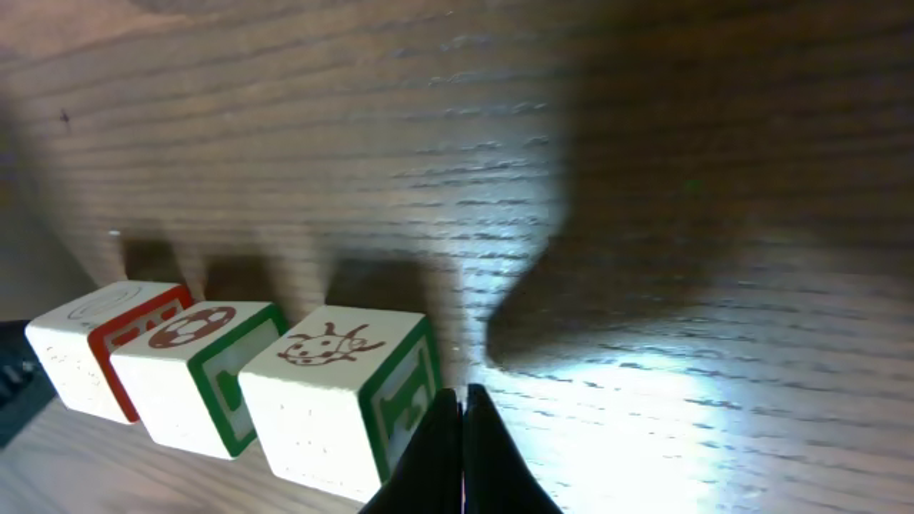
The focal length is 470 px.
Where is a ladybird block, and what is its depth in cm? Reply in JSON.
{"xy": [340, 384], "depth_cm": 8.7}
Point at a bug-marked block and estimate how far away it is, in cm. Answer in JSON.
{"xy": [74, 336], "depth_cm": 11.8}
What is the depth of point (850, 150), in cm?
6.6
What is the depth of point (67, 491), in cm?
26.8
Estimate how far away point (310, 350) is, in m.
0.100
